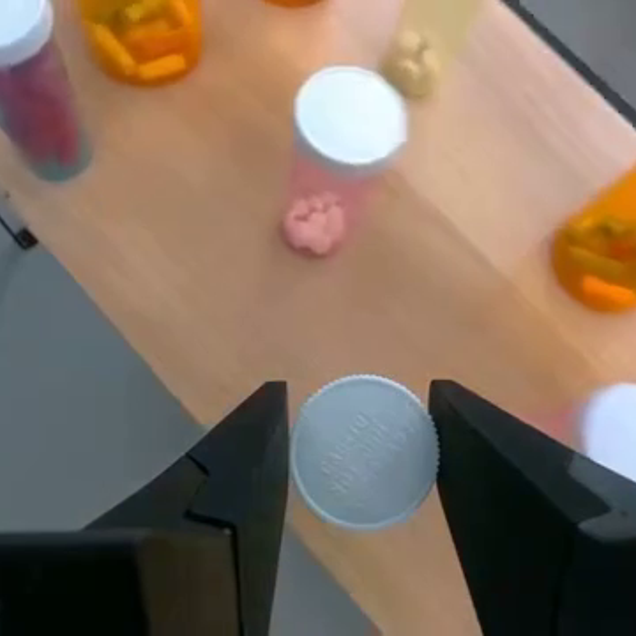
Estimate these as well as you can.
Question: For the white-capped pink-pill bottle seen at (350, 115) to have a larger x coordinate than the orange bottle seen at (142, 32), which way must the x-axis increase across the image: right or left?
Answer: right

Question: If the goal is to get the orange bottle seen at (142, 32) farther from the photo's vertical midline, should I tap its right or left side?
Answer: right

